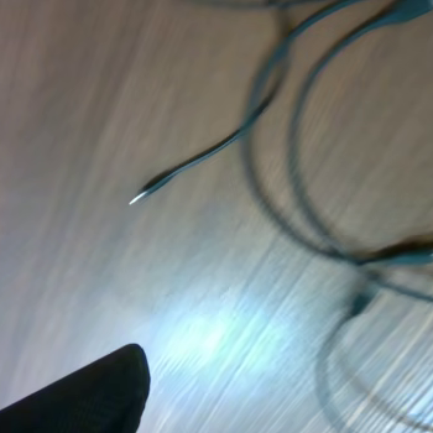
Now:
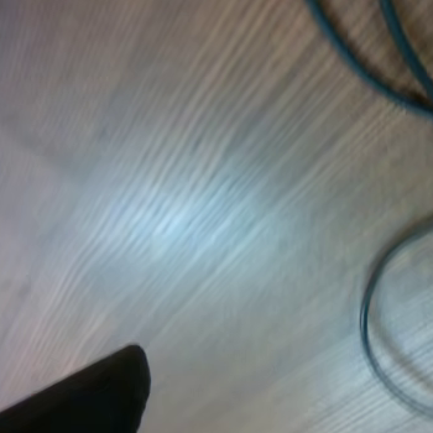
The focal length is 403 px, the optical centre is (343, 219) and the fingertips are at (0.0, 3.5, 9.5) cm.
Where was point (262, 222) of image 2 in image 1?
[266, 329]
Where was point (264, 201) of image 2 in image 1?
[265, 316]
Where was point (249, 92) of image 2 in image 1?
[249, 260]
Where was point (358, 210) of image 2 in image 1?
[318, 315]
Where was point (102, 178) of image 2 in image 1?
[171, 317]
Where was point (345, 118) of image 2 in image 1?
[300, 268]
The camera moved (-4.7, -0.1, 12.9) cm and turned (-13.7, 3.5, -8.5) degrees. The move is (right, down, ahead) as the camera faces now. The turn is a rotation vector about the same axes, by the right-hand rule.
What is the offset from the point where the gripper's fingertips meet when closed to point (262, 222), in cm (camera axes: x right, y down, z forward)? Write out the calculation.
In image 1: (266, 329)
Lens distortion: small
Without the rotation = (266, 329) rotated by (13.7, -3.5, 8.5) degrees = (235, 217)
Shift in x = 235 - 262 = -27 px
Pixels from centre = 235 - 343 = -108 px
Depth = (focal length × move right - pixels from centre × move ahead) / shift = (403 × (-4.7) - (-108) × 12.9) / (-27) = (-1894.1 - (-1393.2)) / (-27) = -500.9 / (-27) = 18.6 cm
Right of the camera = (x - centre x) × depth / focal length = (262 - 343) × 18.6 / 403 = -3.7 cm
Down from the camera = (y - centre y) × depth / focal length = (222 - 219) × 18.6 / 403 = 0.1 cm
From the fingertips = (right, down, depth) - fingertips = (-3.7, 0.1, 18.6) - (0.0, 3.5, 9.5) = (-3.7, -3.4, 9.1) cm
Between the fingers? no
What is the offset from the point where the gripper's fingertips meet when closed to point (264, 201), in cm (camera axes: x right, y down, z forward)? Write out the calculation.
In image 1: (265, 316)
Lens distortion: small
Without the rotation = (265, 316) rotated by (13.7, -3.5, 8.5) degrees = (235, 205)
Shift in x = 235 - 264 = -29 px
Pixels from centre = 235 - 343 = -108 px
Depth = (focal length × move right - pixels from centre × move ahead) / shift = (403 × (-4.7) - (-108) × 12.9) / (-29) = (-1894.1 - (-1393.2)) / (-29) = -500.9 / (-29) = 17.3 cm
Right of the camera = (x - centre x) × depth / focal length = (264 - 343) × 17.3 / 403 = -3.4 cm
Down from the camera = (y - centre y) × depth / focal length = (201 - 219) × 17.3 / 403 = -0.8 cm
From the fingertips = (right, down, depth) - fingertips = (-3.4, -0.8, 17.3) - (0.0, 3.5, 9.5) = (-3.4, -4.3, 7.8) cm
Between the fingers? no
